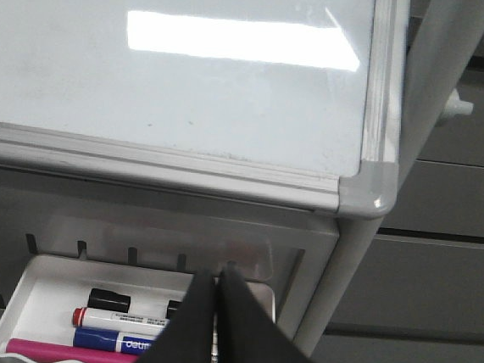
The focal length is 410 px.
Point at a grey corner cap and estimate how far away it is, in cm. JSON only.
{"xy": [367, 194], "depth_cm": 22.8}
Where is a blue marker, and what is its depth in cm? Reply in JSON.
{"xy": [103, 339], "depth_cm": 30.6}
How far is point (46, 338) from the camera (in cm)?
30.9
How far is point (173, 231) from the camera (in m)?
0.324
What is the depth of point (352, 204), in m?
0.226
